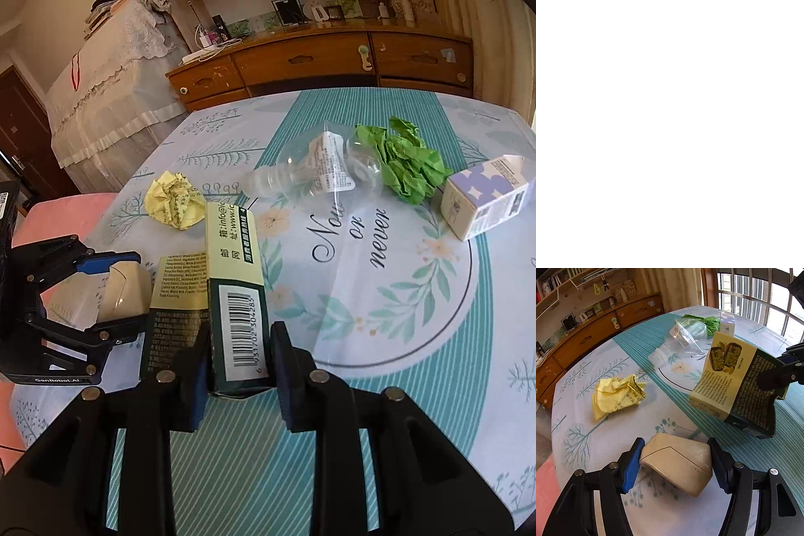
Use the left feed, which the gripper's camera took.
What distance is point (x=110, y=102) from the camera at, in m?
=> about 0.939 metres
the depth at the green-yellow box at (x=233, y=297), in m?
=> about 0.108 metres
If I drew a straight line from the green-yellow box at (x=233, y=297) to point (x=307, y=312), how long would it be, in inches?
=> about 2.7 inches
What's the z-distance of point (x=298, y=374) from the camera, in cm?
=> about 8.0 centimetres
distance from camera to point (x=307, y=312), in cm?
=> about 16.1 centimetres
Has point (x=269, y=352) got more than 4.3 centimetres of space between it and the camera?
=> yes
